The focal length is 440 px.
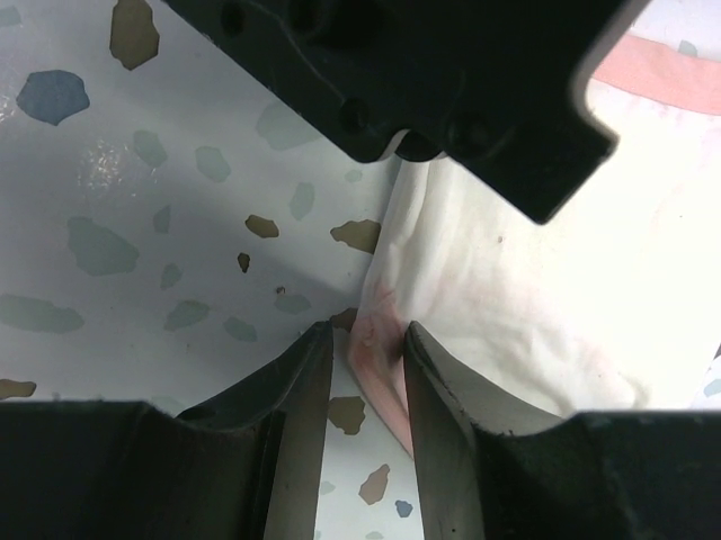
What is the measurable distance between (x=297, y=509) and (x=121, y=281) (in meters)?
0.085

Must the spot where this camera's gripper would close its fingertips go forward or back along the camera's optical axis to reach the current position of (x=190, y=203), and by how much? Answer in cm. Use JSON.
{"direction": "back", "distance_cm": 2.3}

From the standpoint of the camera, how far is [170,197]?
0.124m

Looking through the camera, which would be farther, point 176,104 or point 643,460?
point 176,104

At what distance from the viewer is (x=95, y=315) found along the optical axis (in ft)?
0.424

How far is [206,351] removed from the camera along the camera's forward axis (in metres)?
0.143

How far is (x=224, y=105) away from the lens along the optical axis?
0.120 m

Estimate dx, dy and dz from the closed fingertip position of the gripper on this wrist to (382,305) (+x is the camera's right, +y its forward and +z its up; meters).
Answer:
(0.006, 0.002, 0.008)

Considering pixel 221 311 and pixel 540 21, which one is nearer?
pixel 540 21

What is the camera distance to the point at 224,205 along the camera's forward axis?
129 mm

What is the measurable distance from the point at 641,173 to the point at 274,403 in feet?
0.521

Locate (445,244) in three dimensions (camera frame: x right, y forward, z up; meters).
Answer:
(0.025, 0.148, 0.011)

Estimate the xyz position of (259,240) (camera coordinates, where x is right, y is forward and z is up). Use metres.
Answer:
(-0.033, 0.135, 0.011)

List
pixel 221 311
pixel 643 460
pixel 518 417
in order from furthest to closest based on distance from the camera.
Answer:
pixel 221 311, pixel 518 417, pixel 643 460

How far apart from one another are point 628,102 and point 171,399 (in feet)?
0.612

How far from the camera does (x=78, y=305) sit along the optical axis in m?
0.127

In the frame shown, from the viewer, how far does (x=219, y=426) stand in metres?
0.066

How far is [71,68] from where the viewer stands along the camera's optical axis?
0.352 ft

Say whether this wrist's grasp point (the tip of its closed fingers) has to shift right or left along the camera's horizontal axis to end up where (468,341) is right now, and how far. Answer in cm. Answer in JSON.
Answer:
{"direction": "right", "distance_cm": 3.8}

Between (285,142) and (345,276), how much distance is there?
0.046m

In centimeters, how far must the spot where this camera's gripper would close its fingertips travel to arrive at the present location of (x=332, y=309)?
1.3

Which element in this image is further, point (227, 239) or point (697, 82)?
point (697, 82)

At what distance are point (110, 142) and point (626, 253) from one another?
18.0 cm

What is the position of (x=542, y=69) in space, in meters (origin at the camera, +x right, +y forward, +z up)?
(0.013, 0.034, 0.016)

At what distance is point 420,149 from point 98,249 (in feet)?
0.348

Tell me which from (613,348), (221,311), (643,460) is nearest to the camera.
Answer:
(643,460)

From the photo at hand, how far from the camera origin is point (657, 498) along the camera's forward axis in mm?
30
